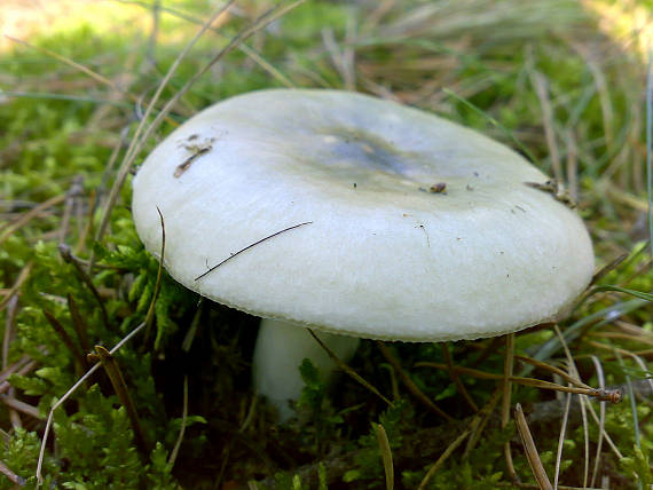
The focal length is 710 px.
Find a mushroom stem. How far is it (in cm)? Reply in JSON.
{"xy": [290, 357], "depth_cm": 14.5}
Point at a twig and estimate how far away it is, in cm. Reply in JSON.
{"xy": [70, 393], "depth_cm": 12.6}
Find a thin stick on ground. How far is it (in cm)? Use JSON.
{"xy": [506, 401], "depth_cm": 13.9}
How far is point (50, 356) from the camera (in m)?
0.14
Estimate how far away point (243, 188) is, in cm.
11.8
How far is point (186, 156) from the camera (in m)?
0.13
